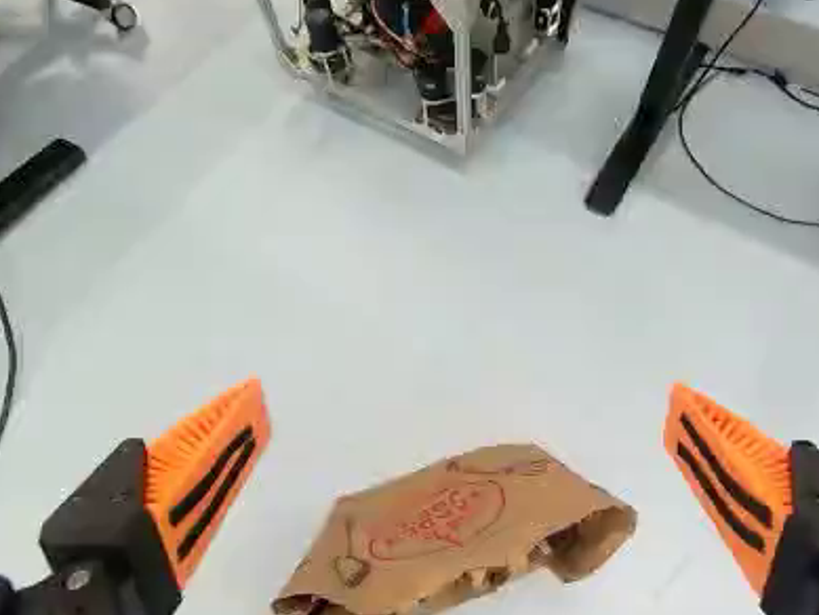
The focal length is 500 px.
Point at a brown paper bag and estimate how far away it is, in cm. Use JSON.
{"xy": [407, 548], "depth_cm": 57.8}
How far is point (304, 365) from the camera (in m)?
0.903
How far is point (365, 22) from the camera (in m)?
1.103
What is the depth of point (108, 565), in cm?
10.8
